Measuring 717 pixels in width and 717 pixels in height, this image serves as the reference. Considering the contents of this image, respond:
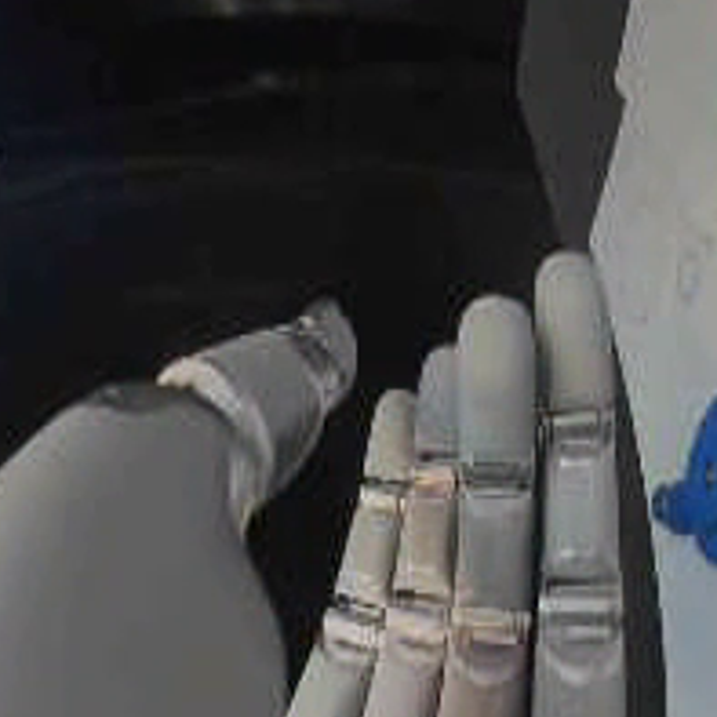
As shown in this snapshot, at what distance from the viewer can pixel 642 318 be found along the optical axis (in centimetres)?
31.2

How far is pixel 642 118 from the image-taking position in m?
0.316

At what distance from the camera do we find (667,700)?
0.209 meters

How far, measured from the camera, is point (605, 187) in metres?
0.389

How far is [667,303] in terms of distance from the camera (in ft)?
0.906
